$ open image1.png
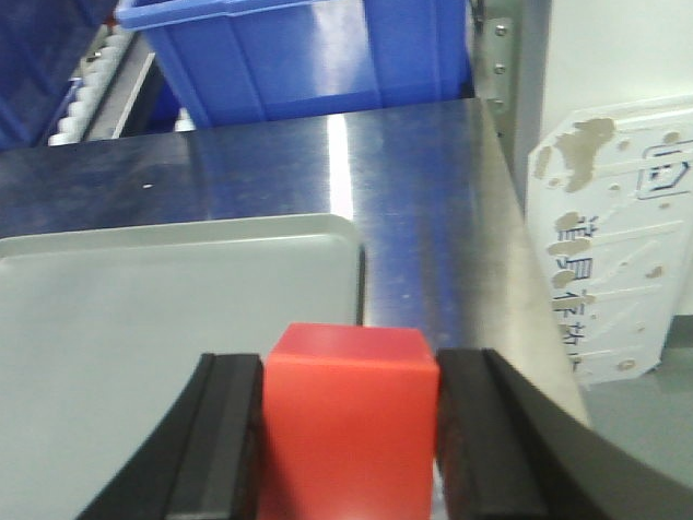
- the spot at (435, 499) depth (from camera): 26 centimetres
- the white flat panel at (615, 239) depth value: 92 centimetres
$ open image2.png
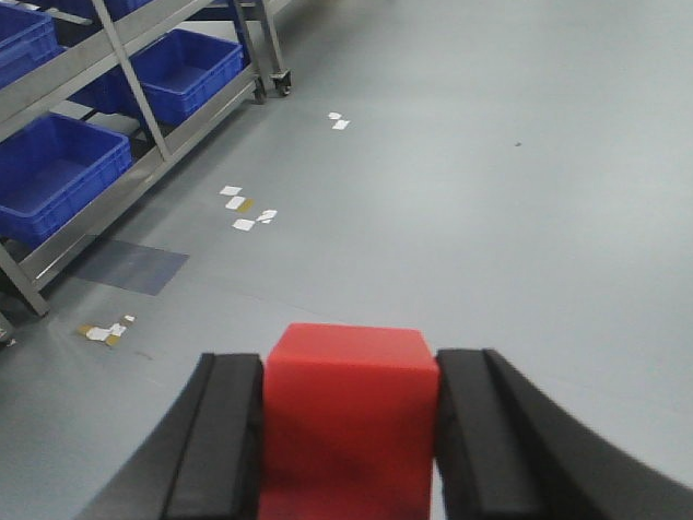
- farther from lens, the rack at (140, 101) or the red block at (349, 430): The rack
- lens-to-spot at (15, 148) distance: 172 centimetres
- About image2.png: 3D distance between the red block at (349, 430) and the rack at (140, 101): 186 centimetres
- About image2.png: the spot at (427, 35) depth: 247 centimetres
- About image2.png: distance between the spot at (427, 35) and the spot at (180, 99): 120 centimetres
